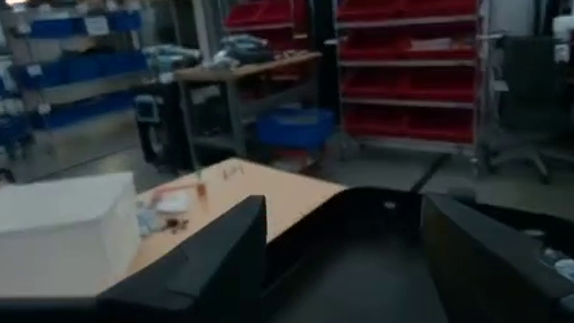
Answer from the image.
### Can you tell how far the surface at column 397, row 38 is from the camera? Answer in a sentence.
Along the camera's viewing axis, the surface at column 397, row 38 is 335.1 centimetres out.

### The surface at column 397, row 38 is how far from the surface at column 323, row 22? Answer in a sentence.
Going straight from the surface at column 323, row 22 to the surface at column 397, row 38 covers 84.8 centimetres.

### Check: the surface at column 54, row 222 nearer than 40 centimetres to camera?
no

